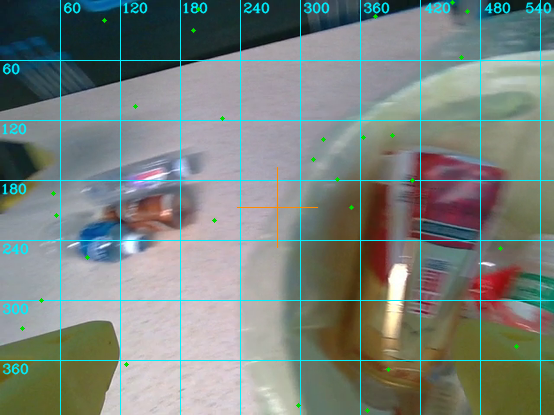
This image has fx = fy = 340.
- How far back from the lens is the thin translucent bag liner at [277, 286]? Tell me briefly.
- 16.2 cm from the camera.
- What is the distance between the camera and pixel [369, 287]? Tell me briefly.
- Maybe 20.7 cm.
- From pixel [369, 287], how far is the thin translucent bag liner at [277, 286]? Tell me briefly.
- Estimated: 7.3 cm.
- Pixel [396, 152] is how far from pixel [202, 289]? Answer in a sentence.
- I'd say 37.2 cm.
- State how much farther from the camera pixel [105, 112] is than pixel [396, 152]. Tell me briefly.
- Around 49.6 cm, I think.
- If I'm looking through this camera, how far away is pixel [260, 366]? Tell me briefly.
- Looks like 14.8 cm.
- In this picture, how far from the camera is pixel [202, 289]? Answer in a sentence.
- The camera is 49.0 cm from pixel [202, 289].
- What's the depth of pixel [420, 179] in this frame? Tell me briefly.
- Somewhere near 18.6 cm.
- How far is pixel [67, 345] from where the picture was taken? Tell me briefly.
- Around 7.4 cm.
